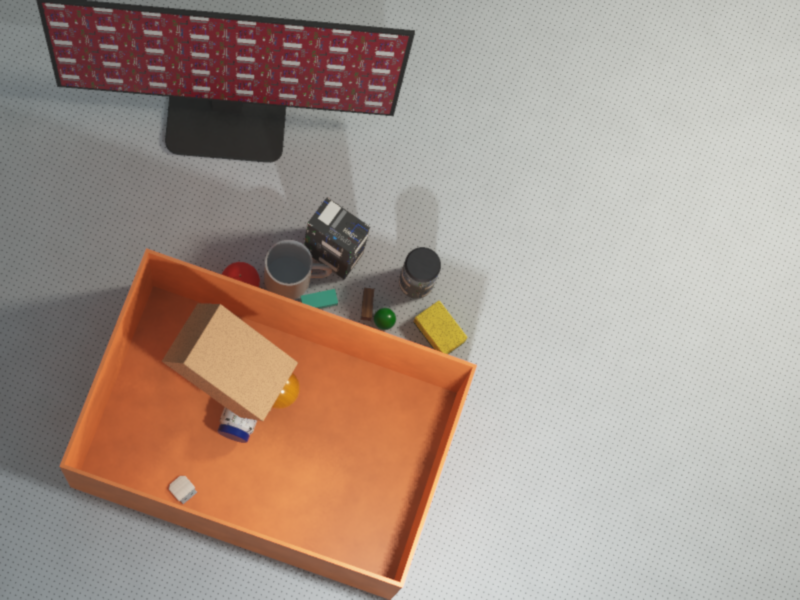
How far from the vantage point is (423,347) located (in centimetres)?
306.9

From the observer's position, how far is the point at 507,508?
3235 mm

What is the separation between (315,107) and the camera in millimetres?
3291

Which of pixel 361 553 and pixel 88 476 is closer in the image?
pixel 88 476

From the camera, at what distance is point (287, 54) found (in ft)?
10.03

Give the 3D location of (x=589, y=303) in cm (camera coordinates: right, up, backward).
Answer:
(35.3, -0.7, -334.8)

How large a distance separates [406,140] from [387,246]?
0.21 metres

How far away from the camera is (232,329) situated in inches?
118.46

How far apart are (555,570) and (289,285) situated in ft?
2.29

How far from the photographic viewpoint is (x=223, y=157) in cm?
334.5

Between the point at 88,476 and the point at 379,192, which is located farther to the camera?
the point at 379,192

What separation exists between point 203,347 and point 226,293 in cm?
19.3

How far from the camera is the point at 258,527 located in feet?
10.44

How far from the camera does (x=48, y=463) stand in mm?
3178

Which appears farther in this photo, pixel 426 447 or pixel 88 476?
pixel 426 447

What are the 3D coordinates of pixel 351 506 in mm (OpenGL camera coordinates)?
(-87, -369, -3206)

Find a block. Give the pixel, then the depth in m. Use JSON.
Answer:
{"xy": [367, 304], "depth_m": 3.281}

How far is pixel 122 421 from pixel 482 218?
0.77 meters
